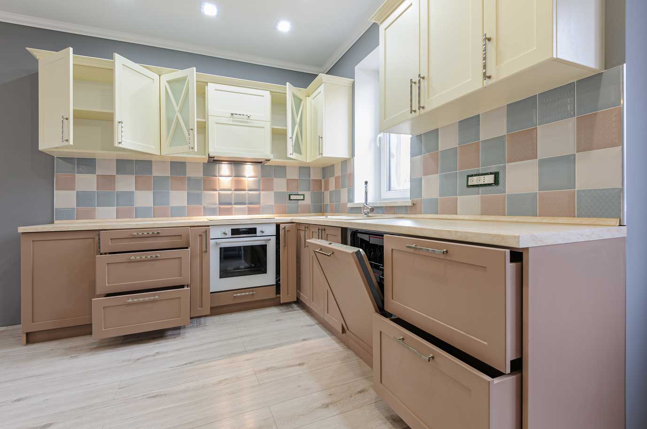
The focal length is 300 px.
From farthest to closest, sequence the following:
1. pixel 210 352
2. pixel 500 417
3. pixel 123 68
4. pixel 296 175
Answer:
pixel 296 175 → pixel 123 68 → pixel 210 352 → pixel 500 417

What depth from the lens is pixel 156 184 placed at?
2.88 metres

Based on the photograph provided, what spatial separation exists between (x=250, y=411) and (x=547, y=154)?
1765 mm

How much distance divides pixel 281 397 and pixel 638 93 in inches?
76.7

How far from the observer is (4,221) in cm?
243

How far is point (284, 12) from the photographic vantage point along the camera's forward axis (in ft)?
8.02

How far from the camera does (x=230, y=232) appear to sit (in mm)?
2611

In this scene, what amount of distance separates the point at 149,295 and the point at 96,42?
234 cm

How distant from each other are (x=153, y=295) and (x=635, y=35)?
2841 millimetres

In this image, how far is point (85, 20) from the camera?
2.52 meters

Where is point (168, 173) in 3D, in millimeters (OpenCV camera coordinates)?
(-1519, -401, 2928)

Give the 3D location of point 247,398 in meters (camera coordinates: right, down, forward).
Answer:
(-0.38, 0.91, 1.47)

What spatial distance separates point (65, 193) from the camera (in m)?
2.58

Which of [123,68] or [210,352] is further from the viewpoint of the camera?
[123,68]

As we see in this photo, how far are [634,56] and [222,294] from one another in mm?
2798

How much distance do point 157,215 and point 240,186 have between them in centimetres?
84

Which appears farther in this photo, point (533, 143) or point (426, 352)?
point (533, 143)

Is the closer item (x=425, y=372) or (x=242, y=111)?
(x=425, y=372)

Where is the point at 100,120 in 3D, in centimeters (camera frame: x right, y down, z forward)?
(-198, -84, 265)

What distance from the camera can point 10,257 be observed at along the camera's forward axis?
8.05ft

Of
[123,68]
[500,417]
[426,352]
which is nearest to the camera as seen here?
[500,417]

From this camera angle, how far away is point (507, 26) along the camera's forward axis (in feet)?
3.81

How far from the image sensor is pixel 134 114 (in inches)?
97.0
